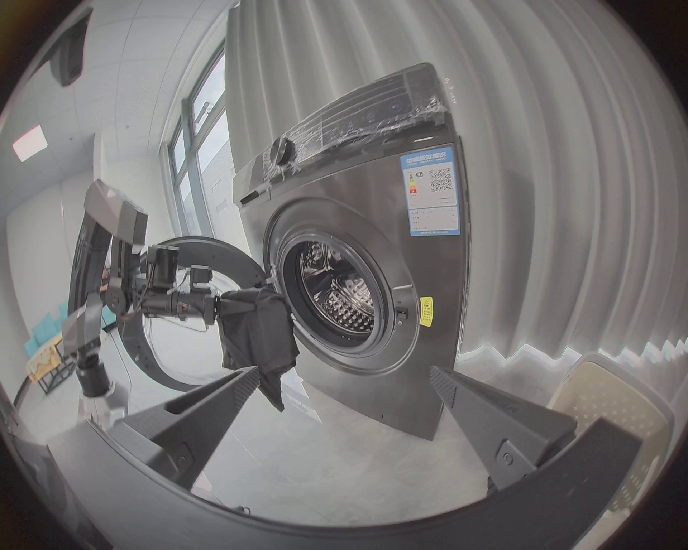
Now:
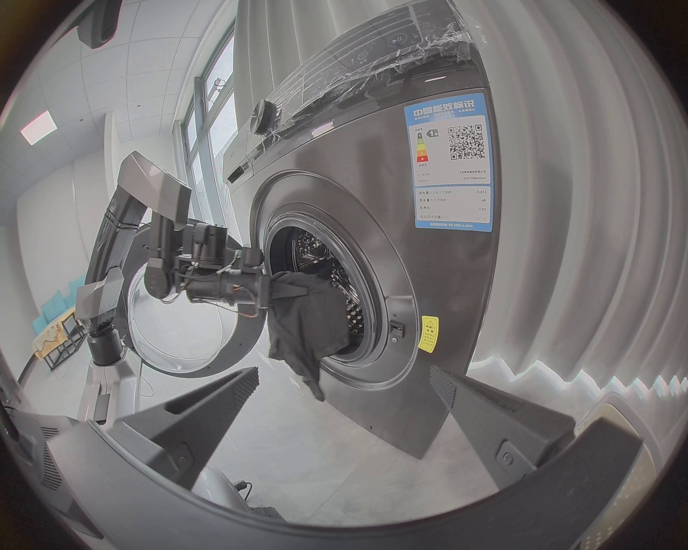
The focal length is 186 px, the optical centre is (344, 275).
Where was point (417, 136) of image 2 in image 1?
[409, 176]
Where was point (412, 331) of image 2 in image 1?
[413, 313]
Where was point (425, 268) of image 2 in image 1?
[418, 263]
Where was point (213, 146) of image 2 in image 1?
[201, 167]
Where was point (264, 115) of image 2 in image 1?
[286, 151]
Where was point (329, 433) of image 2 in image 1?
[344, 429]
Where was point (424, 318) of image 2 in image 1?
[421, 299]
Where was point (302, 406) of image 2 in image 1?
[314, 408]
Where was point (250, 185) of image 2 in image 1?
[266, 207]
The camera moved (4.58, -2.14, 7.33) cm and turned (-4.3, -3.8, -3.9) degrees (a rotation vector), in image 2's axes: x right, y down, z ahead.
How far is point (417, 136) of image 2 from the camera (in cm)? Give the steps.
Same point in image 1: (409, 176)
Lens distortion: too large to triangulate
Depth ≈ 12.7 cm
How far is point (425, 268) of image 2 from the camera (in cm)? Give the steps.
Same point in image 1: (418, 263)
Lens distortion: small
Corrected for the turn = (418, 263) rotated by (4.3, 3.8, 3.9) degrees = (434, 254)
Shift in y = 254 - 268 = -14 px
Pixels from centre = 254 - 275 = -21 px
Depth = (focal length * move down - pixels from centre * move ahead) / shift = (186 * (-2.14) - (-21) * 7.33) / (-14) = (-398.04 - (-153.93)) / (-14) = -244.11 / (-14) = 17.4 cm
